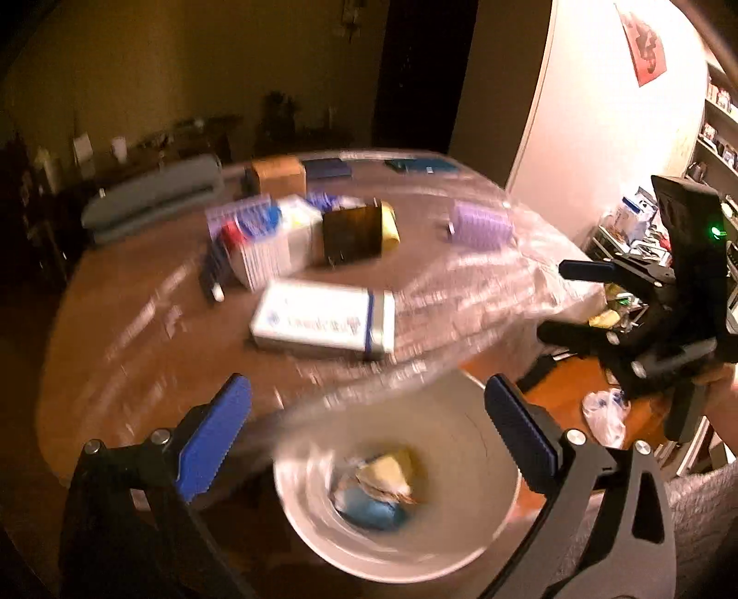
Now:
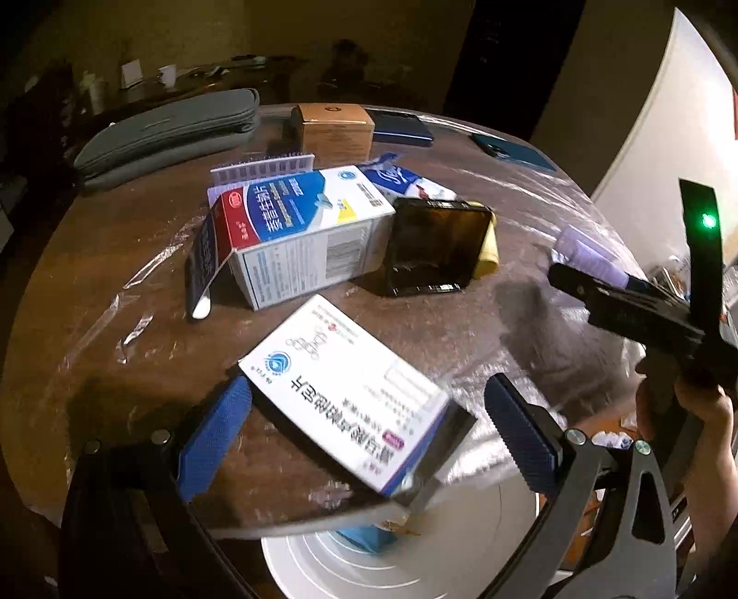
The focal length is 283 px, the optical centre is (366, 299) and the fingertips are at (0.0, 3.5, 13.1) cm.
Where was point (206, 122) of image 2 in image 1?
[184, 186]
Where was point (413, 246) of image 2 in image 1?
[338, 237]
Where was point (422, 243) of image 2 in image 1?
[343, 234]
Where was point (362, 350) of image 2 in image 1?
[323, 291]
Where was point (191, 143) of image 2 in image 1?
[173, 202]
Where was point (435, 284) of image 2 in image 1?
[359, 257]
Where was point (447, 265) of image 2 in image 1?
[364, 245]
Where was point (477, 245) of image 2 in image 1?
[379, 229]
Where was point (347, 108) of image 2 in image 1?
[286, 161]
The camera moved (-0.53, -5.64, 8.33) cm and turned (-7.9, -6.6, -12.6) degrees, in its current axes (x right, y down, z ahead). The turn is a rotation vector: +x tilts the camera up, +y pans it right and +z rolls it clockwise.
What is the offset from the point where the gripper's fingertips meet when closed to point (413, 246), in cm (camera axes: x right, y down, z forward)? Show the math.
In image 1: (338, 237)
Lens distortion: small
With the camera's turn undone = (338, 237) rotated by (7.9, 6.6, 12.6) degrees = (389, 194)
Disparity in y = 194 - 246 = -52 px
Pixels from centre = 194 - 299 = -105 px
Depth = (focal length * move down - pixels from centre * move ahead) / disparity = (283 * (-5.64) - (-105) * 8.33) / (-52) = (-1596.12 - (-874.65)) / (-52) = -721.47 / (-52) = 13.9 cm
Right of the camera = (x - centre x) * depth / focal length = (413 - 366) * 13.9 / 283 = 2.3 cm
Down from the camera = (y - centre y) * depth / focal length = (246 - 299) * 13.9 / 283 = -2.6 cm
Offset = (right, down, depth) - fingertips = (2.3, -2.6, 13.9) - (0.0, 3.5, 13.1) = (2.3, -6.1, 0.8) cm
If I closed now, would that point be between the fingertips? no
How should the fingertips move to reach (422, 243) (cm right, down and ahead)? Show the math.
In image 1: (343, 234)
Lens distortion: small
With the camera's turn undone = (343, 234) rotated by (7.9, 6.6, 12.6) degrees = (395, 192)
Disparity in y = 192 - 243 = -51 px
Pixels from centre = 192 - 299 = -107 px
Depth = (focal length * move down - pixels from centre * move ahead) / disparity = (283 * (-5.64) - (-107) * 8.33) / (-51) = (-1596.12 - (-891.31)) / (-51) = -704.81 / (-51) = 13.8 cm
Right of the camera = (x - centre x) * depth / focal length = (422 - 366) * 13.8 / 283 = 2.7 cm
Down from the camera = (y - centre y) * depth / focal length = (243 - 299) * 13.8 / 283 = -2.7 cm
Offset = (right, down, depth) - fingertips = (2.7, -2.7, 13.8) - (0.0, 3.5, 13.1) = (2.7, -6.2, 0.7) cm
If I closed now, would that point be between the fingertips? no
